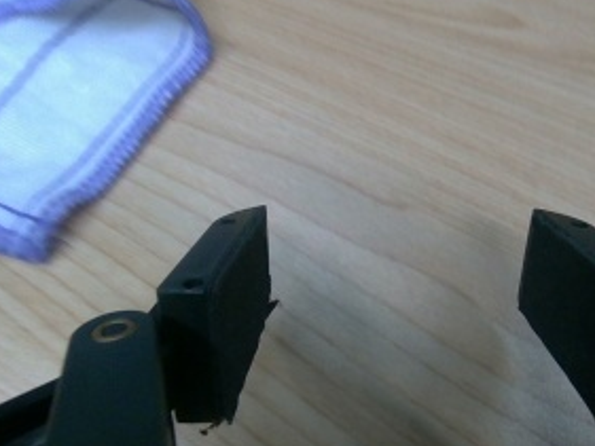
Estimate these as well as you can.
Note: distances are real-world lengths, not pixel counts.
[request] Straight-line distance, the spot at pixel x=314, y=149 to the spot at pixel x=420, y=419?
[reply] The distance is about 8.1 cm.
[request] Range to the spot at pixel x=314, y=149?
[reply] Close to 14.2 cm.
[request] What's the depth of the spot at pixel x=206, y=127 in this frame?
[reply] Somewhere near 14.9 cm.
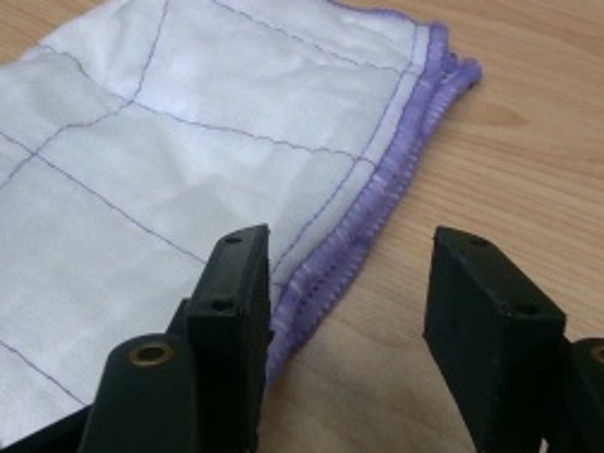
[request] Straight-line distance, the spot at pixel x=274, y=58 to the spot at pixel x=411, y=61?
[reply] The distance is about 5.1 cm.
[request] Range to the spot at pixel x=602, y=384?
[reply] Close to 6.1 cm.
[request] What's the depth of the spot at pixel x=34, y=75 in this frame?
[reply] Somewhere near 19.6 cm.
